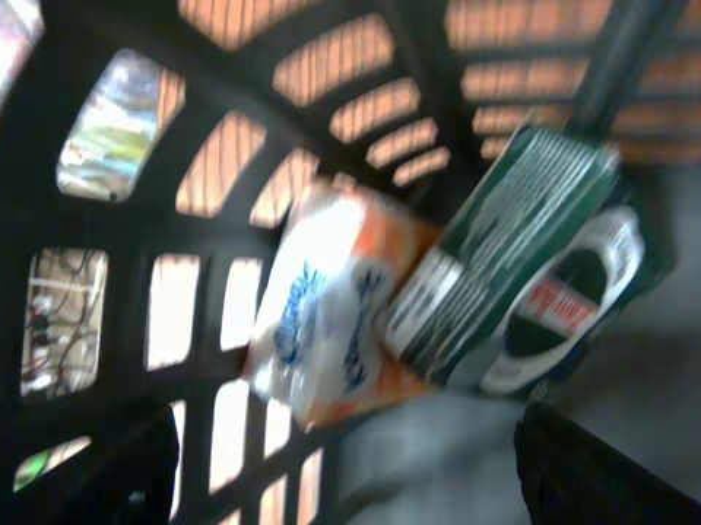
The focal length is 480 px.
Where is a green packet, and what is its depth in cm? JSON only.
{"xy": [545, 188], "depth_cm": 10.7}
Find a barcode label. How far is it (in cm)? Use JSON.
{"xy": [437, 271], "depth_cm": 11.2}
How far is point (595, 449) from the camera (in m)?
0.071
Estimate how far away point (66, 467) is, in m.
0.070
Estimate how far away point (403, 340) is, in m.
0.113
